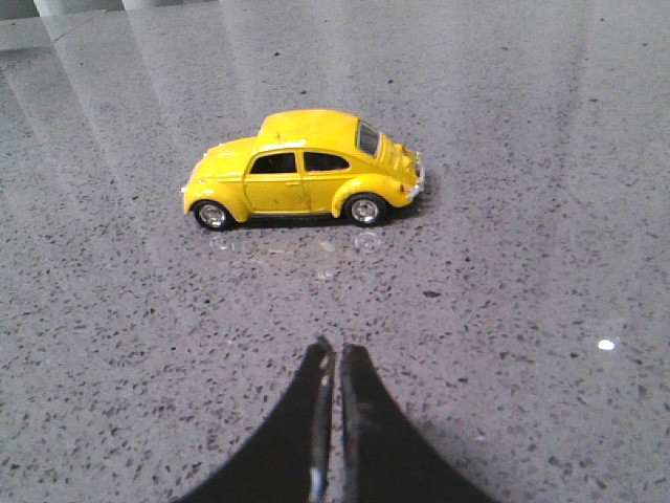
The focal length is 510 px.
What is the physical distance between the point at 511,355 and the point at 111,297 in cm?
15.3

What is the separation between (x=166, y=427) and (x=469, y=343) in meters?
0.098

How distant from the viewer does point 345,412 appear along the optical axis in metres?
0.086

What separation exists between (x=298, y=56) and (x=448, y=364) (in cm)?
31.9

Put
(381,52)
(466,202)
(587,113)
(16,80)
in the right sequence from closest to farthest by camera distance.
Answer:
(466,202) → (587,113) → (381,52) → (16,80)

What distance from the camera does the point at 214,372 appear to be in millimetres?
170

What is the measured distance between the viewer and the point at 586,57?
33.6cm

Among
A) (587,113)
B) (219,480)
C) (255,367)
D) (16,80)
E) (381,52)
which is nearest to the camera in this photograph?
(219,480)

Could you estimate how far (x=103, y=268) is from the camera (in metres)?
0.223

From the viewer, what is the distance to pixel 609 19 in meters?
0.387

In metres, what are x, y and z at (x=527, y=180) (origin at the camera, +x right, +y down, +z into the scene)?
(0.086, -0.027, 0.234)

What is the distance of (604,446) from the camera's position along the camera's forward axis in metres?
0.135

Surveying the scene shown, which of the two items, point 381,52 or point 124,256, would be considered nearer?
point 124,256

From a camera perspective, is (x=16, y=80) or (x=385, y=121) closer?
(x=385, y=121)

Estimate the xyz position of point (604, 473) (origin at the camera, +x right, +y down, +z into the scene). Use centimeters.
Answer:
(6.6, 5.8, 12.9)

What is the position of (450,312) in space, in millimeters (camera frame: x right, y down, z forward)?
(39, 25, 177)

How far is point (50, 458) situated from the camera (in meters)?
0.153

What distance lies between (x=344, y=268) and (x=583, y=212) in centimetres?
10.1

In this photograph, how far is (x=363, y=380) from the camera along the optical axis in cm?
9.4

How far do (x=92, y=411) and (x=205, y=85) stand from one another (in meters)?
0.279

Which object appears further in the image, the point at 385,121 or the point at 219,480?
the point at 385,121

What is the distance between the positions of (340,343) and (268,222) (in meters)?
0.083

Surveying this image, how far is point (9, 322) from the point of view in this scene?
20.3cm
